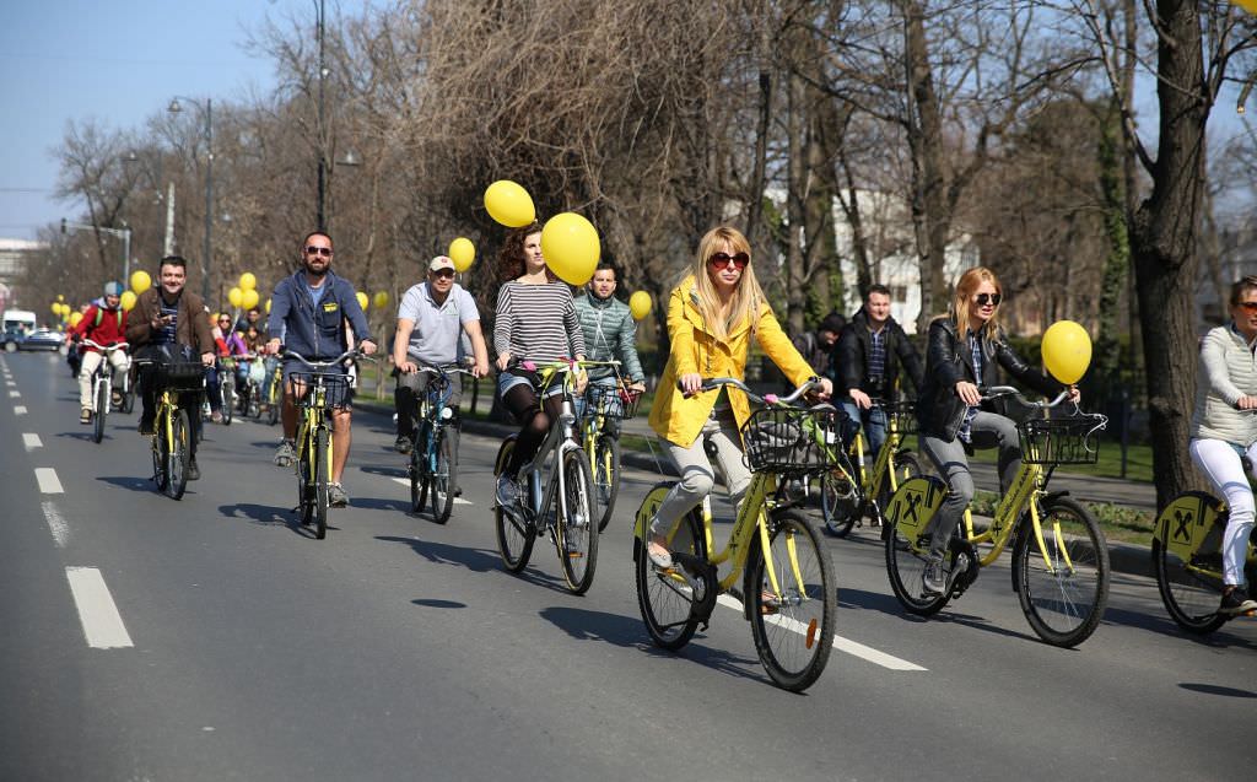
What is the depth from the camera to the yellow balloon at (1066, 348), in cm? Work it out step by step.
Edges: (1066, 319), (1066, 385)
Actual size across the view ≈ 33.9 cm
Size in the image = 385 - 319 = 66 px
Focal length ≈ 1420 px
Distance = focal length × actual size / size in the image = 1420 × 33.9 / 66 = 729.4 cm
